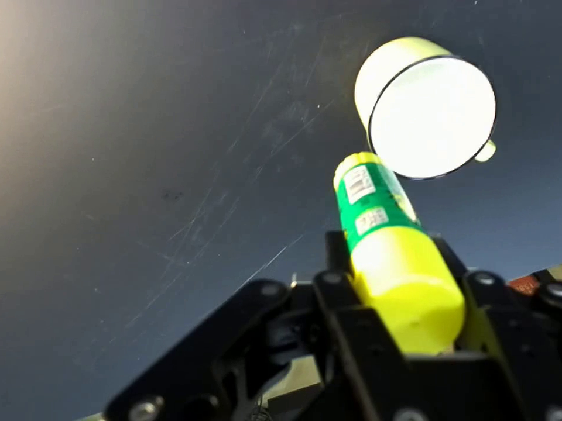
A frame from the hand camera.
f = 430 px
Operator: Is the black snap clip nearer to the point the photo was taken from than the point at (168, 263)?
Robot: I can't see the black snap clip here.
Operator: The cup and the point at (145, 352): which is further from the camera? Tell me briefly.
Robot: The point at (145, 352) is more distant.
